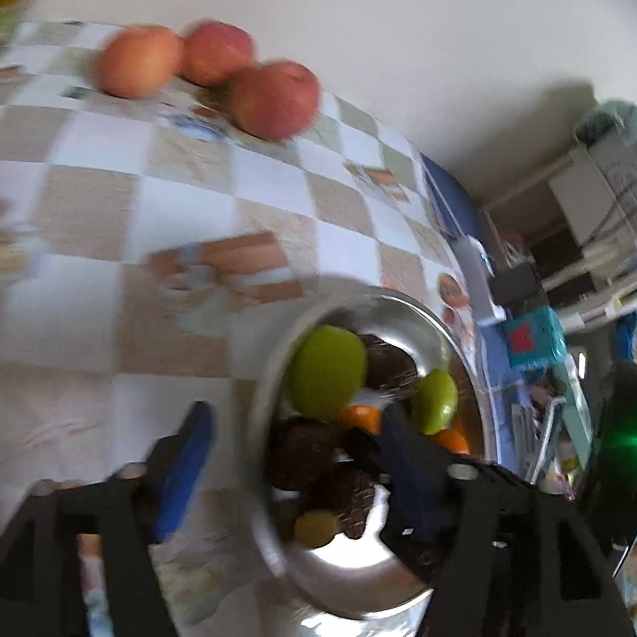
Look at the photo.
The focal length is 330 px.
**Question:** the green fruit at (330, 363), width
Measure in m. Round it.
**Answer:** Approximately 0.04 meters

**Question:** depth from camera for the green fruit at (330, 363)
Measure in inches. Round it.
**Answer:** Approximately 7 inches

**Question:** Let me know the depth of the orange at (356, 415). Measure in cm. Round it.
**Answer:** Approximately 19 centimeters

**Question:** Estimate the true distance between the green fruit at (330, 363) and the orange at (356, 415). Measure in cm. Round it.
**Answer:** Approximately 4 centimeters

